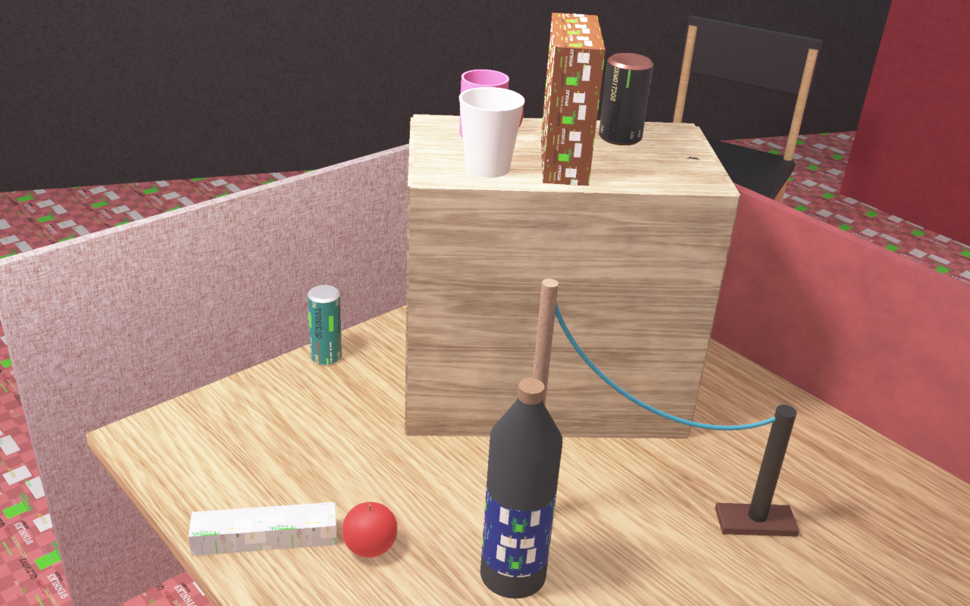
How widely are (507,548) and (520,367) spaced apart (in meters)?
0.33

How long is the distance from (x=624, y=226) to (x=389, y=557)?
55.2 cm

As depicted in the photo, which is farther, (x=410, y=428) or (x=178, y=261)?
(x=178, y=261)

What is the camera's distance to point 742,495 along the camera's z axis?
1.45m

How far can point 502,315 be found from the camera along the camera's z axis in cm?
141.6

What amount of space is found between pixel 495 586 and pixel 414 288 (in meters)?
0.42

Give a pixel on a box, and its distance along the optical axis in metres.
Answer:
(571,98), 1.268 metres

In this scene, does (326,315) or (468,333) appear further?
(326,315)

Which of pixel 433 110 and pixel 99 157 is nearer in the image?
pixel 99 157

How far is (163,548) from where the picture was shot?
2.10 meters

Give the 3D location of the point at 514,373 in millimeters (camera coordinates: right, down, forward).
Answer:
(44, 105, 1472)

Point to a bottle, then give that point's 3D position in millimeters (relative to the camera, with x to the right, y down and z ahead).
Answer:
(520,495), at (43, 230, 1170)

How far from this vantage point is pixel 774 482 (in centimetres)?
134.8

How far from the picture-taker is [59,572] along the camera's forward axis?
7.063 feet

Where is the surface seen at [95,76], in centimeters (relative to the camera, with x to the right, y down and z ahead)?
(-140.7, -81.9, 353.5)

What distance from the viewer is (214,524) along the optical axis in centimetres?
129.7

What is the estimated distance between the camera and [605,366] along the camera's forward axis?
1.47 m

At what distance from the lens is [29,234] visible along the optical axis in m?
3.40

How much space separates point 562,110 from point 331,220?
2.789 ft
